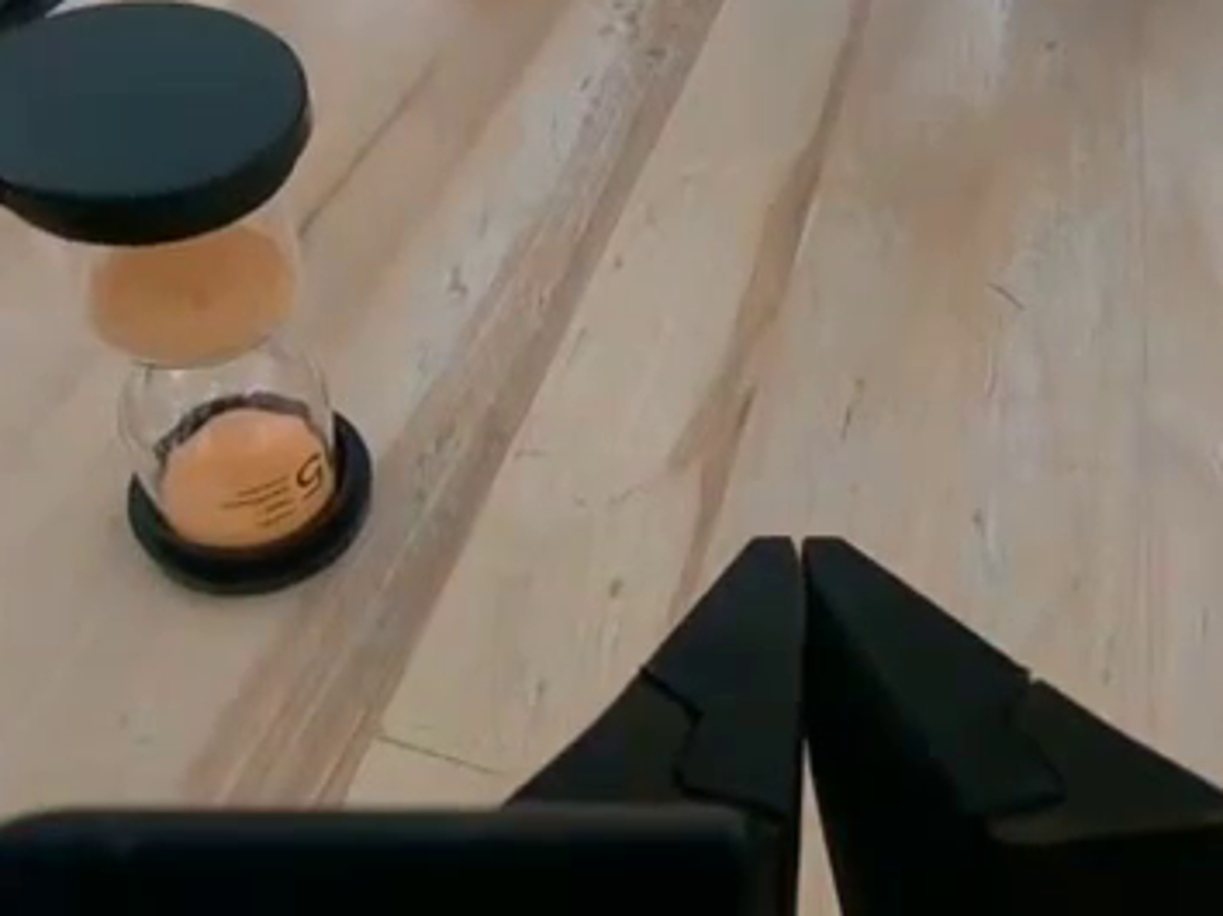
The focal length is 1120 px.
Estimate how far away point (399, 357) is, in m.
0.256
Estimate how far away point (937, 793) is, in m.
0.063
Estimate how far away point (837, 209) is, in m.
0.309
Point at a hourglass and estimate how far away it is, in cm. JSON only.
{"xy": [215, 312], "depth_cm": 16.8}
